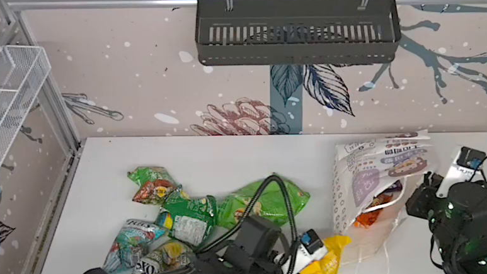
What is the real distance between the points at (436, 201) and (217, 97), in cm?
64.0
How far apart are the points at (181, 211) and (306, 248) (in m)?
0.35
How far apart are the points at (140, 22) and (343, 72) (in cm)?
48.9
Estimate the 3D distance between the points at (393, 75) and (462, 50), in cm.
16.4
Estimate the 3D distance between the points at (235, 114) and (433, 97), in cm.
51.7
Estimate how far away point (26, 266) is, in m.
1.04
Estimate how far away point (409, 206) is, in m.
0.77
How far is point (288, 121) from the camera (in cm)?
123.7
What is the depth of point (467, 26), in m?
1.03
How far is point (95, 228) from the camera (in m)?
1.05
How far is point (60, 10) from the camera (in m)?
1.00
